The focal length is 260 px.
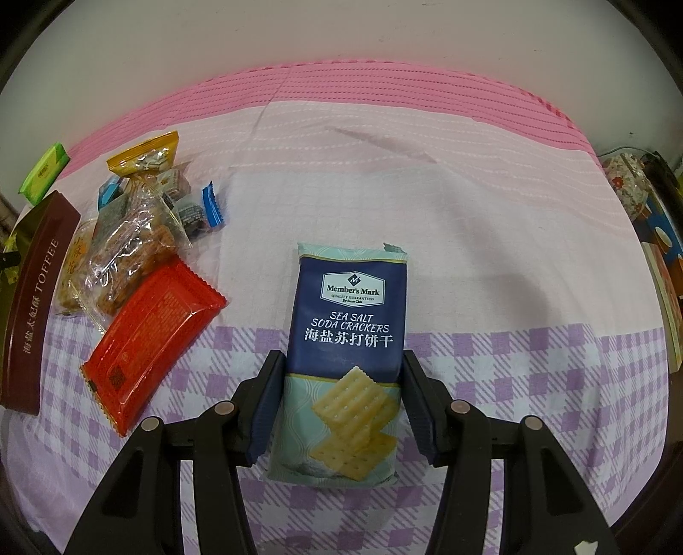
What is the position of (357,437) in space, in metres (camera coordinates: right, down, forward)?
(0.007, 0.060, 0.095)

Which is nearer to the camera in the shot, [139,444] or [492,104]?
[139,444]

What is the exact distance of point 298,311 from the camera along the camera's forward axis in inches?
4.68

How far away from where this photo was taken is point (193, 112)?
242 millimetres

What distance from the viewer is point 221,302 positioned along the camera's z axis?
13.8 centimetres

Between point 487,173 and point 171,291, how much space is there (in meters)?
0.26

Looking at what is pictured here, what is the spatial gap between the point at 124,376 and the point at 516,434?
0.19 meters

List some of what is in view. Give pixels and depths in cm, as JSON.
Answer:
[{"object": "blue soda cracker pack", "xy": [347, 337], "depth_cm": 11.3}, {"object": "red packet", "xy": [150, 342], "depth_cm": 11.9}]

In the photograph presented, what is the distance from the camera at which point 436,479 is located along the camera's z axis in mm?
104

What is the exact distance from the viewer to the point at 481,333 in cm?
13.6

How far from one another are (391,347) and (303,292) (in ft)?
0.16

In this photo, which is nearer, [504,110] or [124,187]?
[124,187]

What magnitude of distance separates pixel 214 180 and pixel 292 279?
0.12 metres

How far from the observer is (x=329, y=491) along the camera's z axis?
0.10 meters

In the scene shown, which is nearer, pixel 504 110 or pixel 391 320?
pixel 391 320

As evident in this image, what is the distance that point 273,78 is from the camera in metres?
0.26

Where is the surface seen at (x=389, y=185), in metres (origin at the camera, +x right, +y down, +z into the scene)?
(0.036, -0.074, 0.177)

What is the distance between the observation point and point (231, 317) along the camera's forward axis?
141mm
